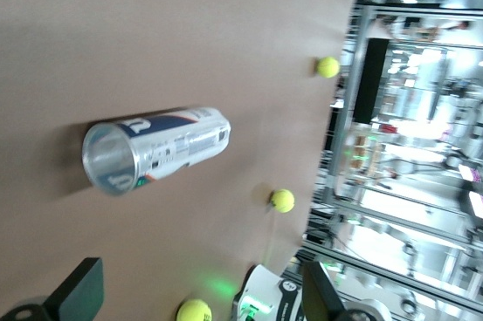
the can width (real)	7.5 centimeters
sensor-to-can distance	36.3 centimeters
